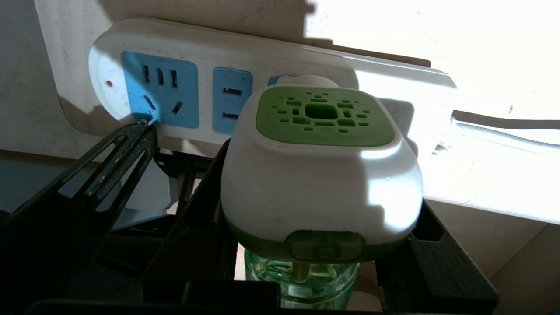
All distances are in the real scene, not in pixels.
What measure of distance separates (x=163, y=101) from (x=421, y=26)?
13.8cm

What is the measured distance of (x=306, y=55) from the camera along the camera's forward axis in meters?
0.135

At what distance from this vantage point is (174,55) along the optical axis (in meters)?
0.136

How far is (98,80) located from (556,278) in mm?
1679

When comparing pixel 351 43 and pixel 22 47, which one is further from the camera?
pixel 22 47

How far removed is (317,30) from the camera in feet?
0.470

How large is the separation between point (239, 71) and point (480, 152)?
15.5 cm

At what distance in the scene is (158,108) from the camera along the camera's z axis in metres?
0.153

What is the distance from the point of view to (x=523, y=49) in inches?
5.56

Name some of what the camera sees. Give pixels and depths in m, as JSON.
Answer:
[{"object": "power strip", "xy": [201, 52], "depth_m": 0.134}]

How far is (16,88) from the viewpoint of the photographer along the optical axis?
981mm

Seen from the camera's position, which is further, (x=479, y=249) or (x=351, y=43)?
(x=479, y=249)

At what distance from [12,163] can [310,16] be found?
1.435m

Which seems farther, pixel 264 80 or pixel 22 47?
pixel 22 47

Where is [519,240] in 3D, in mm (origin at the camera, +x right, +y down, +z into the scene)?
(1115, 384, 1288)

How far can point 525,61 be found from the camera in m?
0.144

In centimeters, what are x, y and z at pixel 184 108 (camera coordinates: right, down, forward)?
(-5.2, -2.7, 15.1)

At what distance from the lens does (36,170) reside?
1093 millimetres
